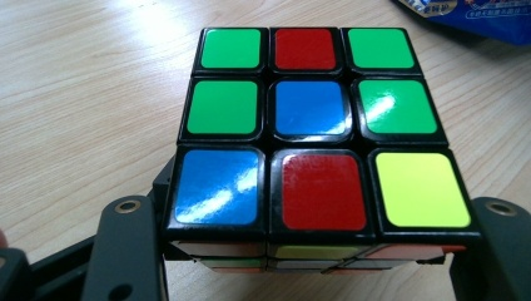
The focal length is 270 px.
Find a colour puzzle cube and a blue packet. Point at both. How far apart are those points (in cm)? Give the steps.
Colour puzzle cube: pixel (317, 186), depth ≈ 6.3 cm
Blue packet: pixel (496, 19), depth ≈ 17.1 cm
Gap across the image ≈ 16.3 cm
Depth gap = 17.1 - 6.3 = 10.8 cm
Total distance = √(gap across the image² + depth gap²) = √(16.3² + 10.8²) = 19.6 cm
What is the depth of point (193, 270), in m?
0.113
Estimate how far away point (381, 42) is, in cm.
8.6
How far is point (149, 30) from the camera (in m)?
0.204
